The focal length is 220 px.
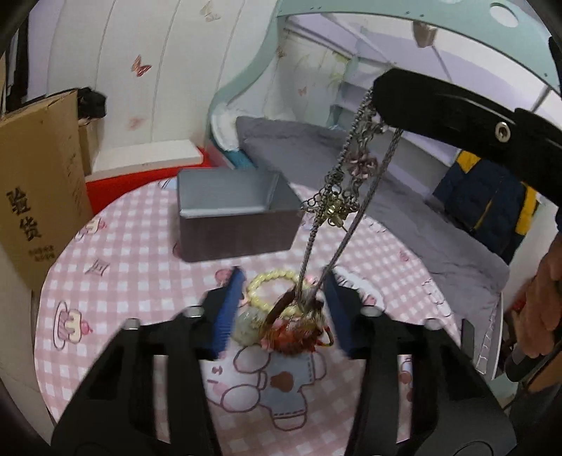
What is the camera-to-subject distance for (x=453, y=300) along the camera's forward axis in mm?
554

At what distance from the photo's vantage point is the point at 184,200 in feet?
0.88

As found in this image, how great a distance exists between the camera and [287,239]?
10.46 inches

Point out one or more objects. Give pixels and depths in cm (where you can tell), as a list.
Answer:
- open grey tin box (231, 210)
- pink checked tablecloth (140, 280): 18.0 cm
- chains (337, 196)
- cream bead bracelet (269, 276)

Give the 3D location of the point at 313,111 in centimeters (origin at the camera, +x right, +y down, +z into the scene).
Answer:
(26.0, -90.3, 171.5)

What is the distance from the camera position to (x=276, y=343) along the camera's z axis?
0.17m

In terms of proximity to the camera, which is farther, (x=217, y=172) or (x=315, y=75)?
(x=315, y=75)

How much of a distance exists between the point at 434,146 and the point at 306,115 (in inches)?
42.06

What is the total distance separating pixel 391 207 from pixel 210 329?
1015mm

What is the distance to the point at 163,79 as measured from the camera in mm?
922

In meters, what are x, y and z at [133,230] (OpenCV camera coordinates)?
(-0.187, 0.018, 0.225)

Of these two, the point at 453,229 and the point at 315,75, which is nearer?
the point at 453,229

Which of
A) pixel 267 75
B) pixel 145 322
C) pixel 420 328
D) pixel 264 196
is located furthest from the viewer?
pixel 267 75

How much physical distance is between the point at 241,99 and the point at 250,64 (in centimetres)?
26.0

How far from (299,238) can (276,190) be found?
0.244 ft

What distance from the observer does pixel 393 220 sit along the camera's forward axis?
2.821ft

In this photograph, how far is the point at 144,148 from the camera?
3.423ft

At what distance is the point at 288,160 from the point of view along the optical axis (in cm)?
104.2
